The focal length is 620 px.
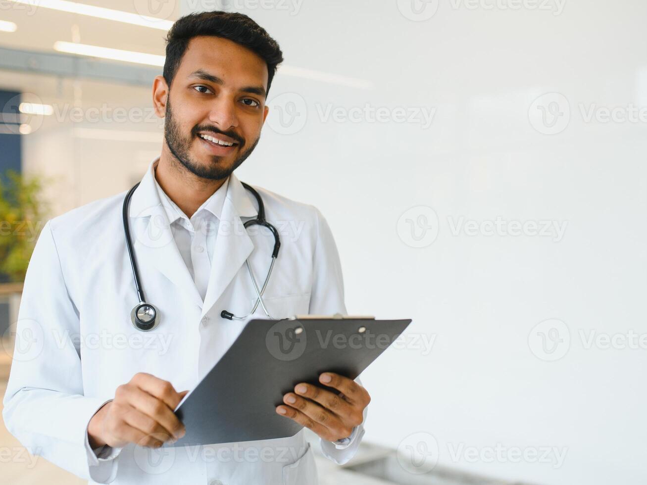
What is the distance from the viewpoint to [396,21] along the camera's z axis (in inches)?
97.2

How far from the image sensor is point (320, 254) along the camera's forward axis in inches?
55.5

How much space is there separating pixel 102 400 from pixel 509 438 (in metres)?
1.49

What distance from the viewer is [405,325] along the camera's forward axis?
984mm

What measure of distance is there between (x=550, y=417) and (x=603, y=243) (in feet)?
1.93

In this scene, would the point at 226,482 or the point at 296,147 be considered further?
the point at 296,147

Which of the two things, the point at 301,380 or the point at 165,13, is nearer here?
the point at 301,380

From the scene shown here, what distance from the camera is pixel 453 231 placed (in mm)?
2269

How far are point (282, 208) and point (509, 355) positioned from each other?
3.58ft

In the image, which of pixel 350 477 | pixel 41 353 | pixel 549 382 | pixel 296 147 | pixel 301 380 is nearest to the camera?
pixel 301 380

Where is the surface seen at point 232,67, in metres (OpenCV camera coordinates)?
(-0.19, -0.36, 1.28)

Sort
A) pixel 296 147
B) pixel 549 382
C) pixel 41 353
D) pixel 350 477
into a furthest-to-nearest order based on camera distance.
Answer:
pixel 296 147, pixel 350 477, pixel 549 382, pixel 41 353

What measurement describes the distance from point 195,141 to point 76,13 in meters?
2.18

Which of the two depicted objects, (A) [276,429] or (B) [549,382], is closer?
(A) [276,429]

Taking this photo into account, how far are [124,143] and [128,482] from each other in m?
2.61

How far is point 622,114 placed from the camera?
1.87 m

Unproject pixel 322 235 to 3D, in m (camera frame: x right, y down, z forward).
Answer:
(0.00, -0.02, 1.43)

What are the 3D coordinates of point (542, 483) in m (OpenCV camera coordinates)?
(0.72, 0.79, 2.04)

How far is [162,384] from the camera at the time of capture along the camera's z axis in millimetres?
945

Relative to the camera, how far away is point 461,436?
2242 millimetres

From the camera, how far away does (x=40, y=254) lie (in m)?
1.24

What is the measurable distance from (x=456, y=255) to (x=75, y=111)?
86.8 inches

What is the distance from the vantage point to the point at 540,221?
6.68 feet
